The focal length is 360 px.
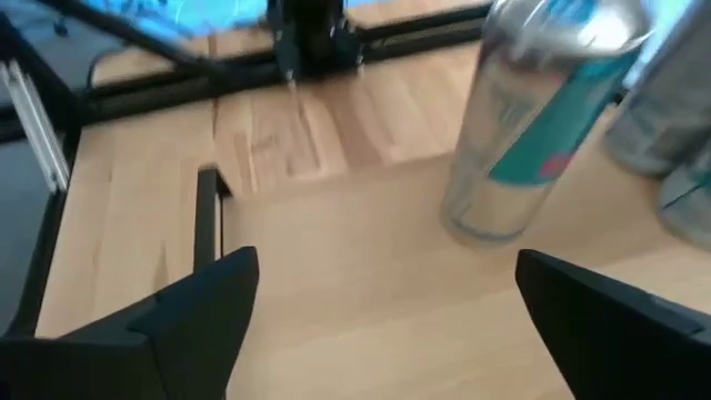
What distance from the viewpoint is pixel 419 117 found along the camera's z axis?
49.3 centimetres

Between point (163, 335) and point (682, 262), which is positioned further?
point (682, 262)

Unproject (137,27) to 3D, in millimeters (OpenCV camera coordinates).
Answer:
(-280, -214, 442)

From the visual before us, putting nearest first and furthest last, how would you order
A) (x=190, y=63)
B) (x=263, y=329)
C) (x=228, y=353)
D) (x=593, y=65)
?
1. (x=228, y=353)
2. (x=593, y=65)
3. (x=263, y=329)
4. (x=190, y=63)

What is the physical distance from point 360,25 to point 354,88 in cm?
13.4

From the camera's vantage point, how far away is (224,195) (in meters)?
0.248

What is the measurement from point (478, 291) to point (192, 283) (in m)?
0.168

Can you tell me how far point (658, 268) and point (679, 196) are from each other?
4.4cm

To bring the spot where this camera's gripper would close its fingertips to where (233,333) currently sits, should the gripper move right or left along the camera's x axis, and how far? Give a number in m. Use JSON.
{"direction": "left", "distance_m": 0.042}

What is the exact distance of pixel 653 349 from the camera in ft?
0.207

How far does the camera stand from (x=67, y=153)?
0.482 metres

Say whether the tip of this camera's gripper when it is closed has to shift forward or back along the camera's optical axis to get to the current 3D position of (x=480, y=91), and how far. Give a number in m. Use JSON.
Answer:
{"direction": "forward", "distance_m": 0.037}

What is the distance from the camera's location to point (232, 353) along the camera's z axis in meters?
0.089

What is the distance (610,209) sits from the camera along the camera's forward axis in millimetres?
231

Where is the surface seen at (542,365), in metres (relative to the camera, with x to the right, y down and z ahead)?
(0.092, 0.084, 0.183)

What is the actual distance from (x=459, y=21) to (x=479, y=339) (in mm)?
567

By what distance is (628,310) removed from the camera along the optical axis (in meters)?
0.068

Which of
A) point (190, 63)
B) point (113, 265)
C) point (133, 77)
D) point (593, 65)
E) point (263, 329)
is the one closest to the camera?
point (593, 65)

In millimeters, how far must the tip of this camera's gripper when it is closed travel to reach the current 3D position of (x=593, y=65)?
90

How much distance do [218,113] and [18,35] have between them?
0.227 m

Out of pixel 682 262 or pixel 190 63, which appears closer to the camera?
pixel 682 262

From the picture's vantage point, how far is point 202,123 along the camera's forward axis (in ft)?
1.662

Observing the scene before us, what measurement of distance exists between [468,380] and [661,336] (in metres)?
0.136

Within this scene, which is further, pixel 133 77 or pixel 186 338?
pixel 133 77

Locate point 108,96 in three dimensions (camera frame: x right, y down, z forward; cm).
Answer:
(-37.9, -15.5, 53.2)

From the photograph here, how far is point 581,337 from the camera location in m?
0.080

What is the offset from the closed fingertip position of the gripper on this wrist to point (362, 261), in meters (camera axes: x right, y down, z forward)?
(-0.010, 0.019, 0.111)
